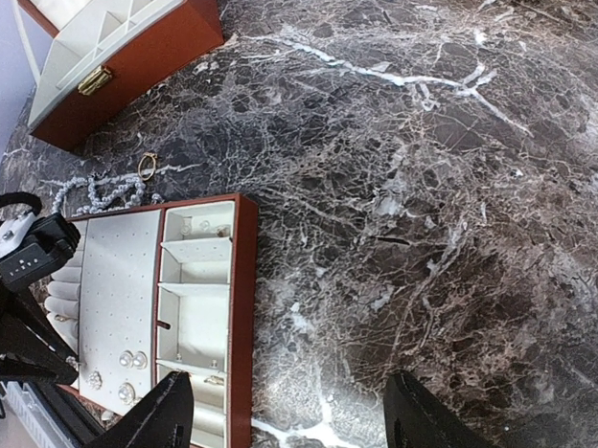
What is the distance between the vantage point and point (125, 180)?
25.9 centimetres

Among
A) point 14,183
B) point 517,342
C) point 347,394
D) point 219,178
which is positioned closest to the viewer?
point 517,342

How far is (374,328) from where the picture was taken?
0.163 m

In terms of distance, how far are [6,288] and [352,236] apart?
207 mm

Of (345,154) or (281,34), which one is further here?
(281,34)

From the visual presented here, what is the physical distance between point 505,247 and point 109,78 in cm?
32.5

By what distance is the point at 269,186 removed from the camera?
20.4 cm

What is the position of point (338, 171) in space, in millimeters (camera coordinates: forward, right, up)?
(190, 23, 31)

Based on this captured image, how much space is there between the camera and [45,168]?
0.334 metres

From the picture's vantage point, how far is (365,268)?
17.2cm

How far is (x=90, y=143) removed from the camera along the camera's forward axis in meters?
0.299

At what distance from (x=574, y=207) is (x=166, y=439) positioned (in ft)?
0.691

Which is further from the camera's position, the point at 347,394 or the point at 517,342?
the point at 347,394

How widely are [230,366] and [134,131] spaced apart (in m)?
0.227

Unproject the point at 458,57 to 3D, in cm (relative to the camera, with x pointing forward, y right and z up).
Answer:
(17.7, 10.4, 10.7)

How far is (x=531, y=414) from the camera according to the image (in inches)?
4.78

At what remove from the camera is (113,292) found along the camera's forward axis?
0.204 meters

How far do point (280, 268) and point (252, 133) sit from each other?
9.5cm

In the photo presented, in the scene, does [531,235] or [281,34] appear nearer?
[531,235]

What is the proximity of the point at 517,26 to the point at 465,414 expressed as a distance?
0.807ft

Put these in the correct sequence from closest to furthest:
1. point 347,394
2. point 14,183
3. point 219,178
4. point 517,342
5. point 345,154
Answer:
point 517,342, point 347,394, point 345,154, point 219,178, point 14,183

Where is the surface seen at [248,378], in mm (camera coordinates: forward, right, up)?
(175, -29, -90)

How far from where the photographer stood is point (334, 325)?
171 mm
